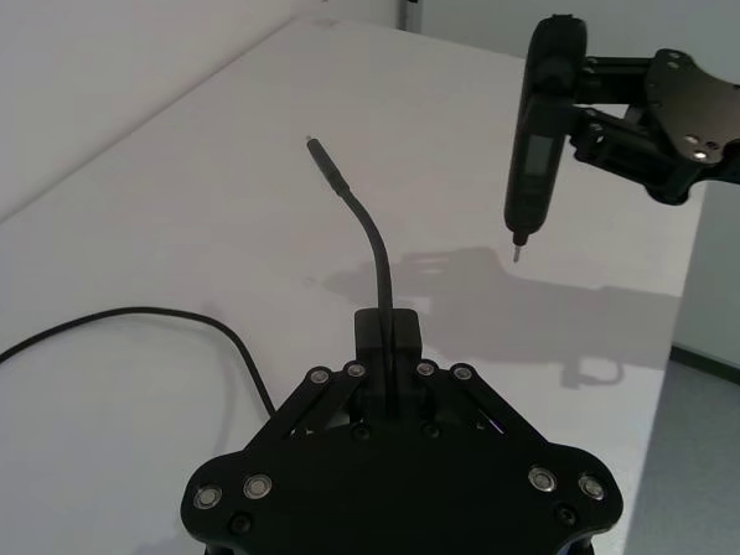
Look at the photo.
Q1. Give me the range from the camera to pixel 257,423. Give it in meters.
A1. 0.288 meters

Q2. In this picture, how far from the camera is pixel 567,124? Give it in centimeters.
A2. 22.1 centimeters

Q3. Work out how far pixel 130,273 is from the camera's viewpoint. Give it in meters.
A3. 0.366 meters

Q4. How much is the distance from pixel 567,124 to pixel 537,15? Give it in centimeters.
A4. 60.2 centimeters

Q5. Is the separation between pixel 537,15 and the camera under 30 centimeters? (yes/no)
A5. no

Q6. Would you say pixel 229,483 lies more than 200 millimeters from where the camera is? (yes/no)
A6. no

